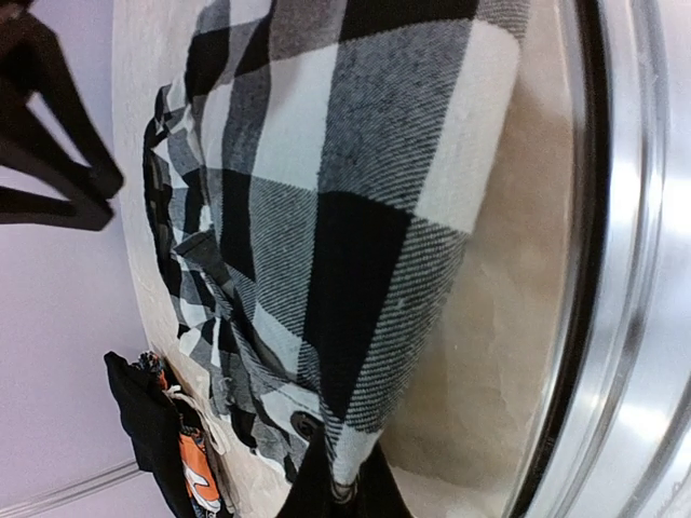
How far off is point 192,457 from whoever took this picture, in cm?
44.6
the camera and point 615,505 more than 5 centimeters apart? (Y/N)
Y
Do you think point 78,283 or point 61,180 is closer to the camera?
point 61,180
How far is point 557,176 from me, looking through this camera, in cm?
10.6
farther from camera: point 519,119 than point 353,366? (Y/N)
Y
